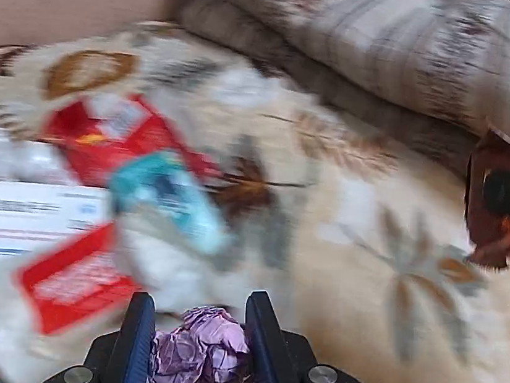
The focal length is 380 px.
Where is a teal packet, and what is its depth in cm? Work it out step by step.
Position in the image: (169, 198)
Opposite edges: (128, 161), (204, 256)
Span in the image = √((204 - 128)² + (256 - 161)²) = 122 px
Actual span ≈ 7.3 cm
Depth = focal length × actual span / span in the image = 380 × 7.3 / 122 = 22.7 cm
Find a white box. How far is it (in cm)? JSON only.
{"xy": [5, 224], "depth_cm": 19.4}
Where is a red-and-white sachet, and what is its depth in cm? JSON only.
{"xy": [73, 283], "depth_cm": 17.3}
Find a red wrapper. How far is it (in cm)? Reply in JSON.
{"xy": [116, 142], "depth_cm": 26.2}
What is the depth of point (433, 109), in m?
0.394
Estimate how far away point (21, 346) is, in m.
0.168
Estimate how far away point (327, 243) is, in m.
0.279
